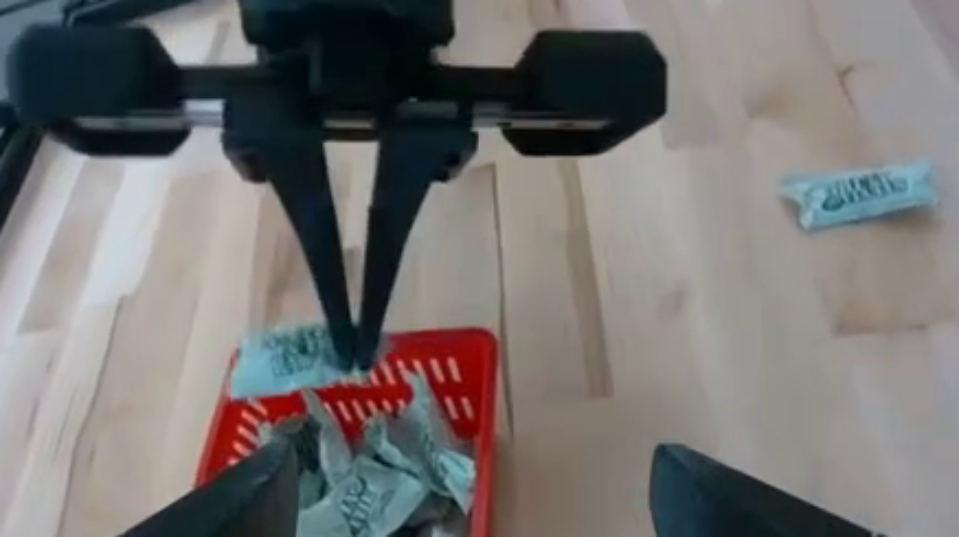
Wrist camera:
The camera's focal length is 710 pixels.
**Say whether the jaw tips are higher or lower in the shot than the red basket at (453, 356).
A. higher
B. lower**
B. lower

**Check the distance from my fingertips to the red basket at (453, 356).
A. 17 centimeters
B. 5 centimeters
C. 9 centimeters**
A. 17 centimeters

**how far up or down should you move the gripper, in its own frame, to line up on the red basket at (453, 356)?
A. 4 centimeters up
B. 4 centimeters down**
B. 4 centimeters down

